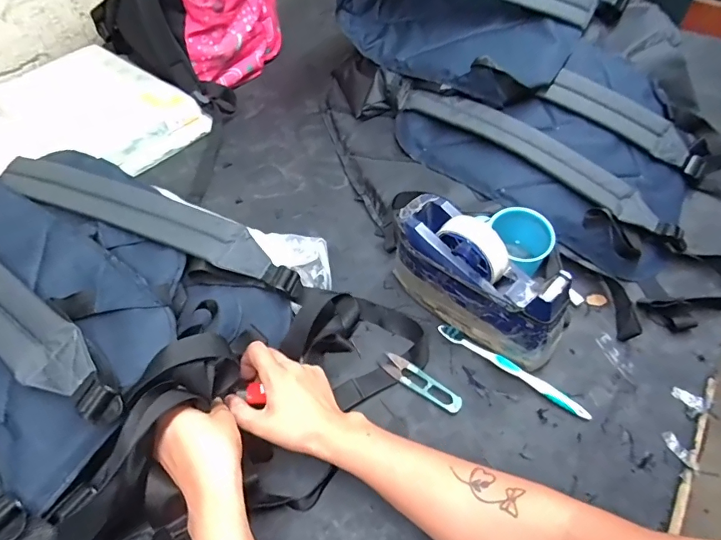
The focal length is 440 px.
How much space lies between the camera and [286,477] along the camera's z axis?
441mm

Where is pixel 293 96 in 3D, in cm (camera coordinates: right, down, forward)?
(-12.4, -32.3, 82.8)

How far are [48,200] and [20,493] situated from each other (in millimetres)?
307

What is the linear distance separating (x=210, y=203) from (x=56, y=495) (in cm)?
41.9

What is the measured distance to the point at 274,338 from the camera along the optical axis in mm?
493

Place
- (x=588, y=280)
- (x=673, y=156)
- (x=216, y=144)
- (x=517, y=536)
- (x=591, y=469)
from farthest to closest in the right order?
(x=216, y=144) > (x=673, y=156) > (x=588, y=280) > (x=591, y=469) > (x=517, y=536)

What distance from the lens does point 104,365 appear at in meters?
0.391

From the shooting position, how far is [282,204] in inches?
26.25

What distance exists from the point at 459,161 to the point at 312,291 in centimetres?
28.4

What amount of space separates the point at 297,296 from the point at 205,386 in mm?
160

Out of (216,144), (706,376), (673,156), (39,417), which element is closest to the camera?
(39,417)

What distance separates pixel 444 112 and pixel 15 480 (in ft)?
2.084

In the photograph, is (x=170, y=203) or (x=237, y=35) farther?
(x=237, y=35)

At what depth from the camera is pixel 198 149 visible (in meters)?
0.748

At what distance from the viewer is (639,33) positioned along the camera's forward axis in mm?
672

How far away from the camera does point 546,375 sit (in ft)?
1.589

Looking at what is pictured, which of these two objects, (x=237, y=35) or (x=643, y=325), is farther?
(x=237, y=35)

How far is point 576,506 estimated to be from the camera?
32.5cm

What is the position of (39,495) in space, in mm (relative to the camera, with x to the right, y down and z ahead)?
(-256, 181, 362)

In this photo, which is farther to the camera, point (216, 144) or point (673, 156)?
point (216, 144)

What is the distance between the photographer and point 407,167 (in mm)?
649

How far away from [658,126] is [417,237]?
0.416 metres

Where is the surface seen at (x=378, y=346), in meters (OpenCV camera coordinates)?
(0.022, 0.090, 0.519)
